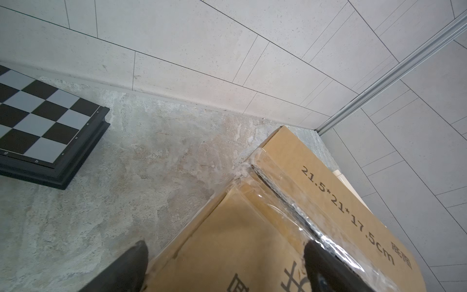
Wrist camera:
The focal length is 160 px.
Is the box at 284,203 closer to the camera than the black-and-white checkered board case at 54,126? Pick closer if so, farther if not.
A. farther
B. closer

B

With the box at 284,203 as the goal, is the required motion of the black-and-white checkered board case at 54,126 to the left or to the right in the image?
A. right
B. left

A

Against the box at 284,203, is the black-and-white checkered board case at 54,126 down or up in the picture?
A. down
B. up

B

